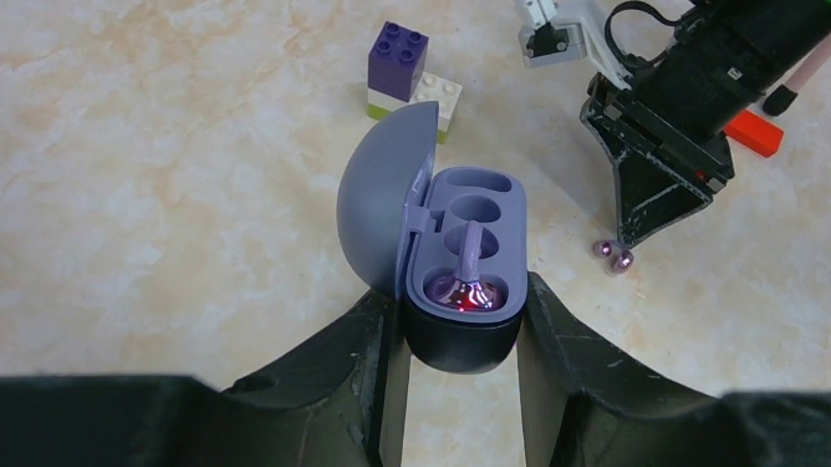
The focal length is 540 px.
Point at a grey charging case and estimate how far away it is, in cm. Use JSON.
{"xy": [407, 209], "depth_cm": 11.8}
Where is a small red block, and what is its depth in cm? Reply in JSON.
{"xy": [748, 128], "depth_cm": 46.6}
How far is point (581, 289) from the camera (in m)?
0.40
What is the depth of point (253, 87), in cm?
41.9
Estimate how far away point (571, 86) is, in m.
0.47
